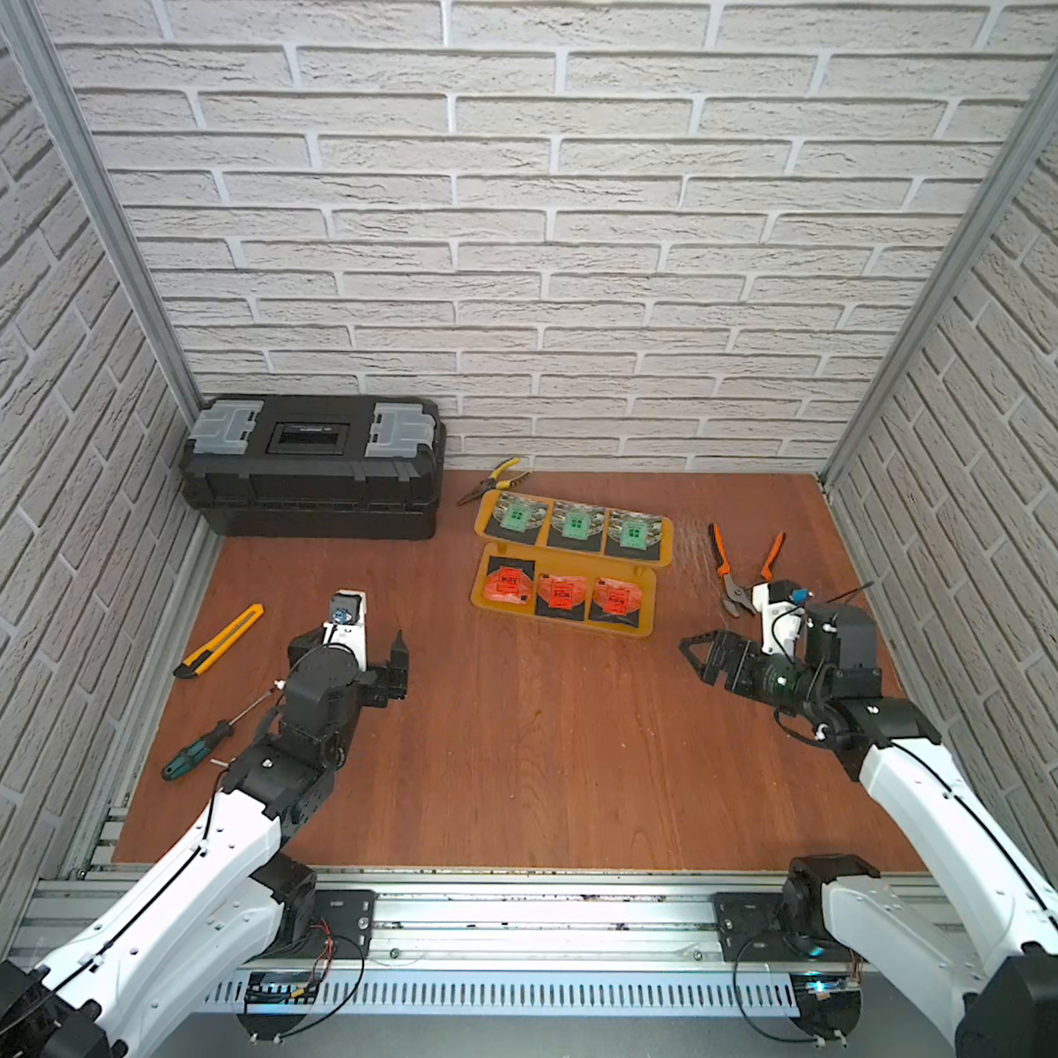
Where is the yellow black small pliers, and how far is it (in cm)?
(500, 478), 121.9 cm
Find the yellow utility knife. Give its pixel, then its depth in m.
(236, 631), 0.997 m
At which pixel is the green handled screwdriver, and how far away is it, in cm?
(202, 746), 86.9 cm
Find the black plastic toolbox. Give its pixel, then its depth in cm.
(333, 466), 100.9 cm
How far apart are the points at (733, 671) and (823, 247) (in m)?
0.644
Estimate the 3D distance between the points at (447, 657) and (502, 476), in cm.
39.4
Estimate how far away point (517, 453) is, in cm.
124.0
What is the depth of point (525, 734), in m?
0.910
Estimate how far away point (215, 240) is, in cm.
91.9
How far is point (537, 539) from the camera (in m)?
0.949
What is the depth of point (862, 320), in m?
1.019
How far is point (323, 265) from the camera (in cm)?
94.9
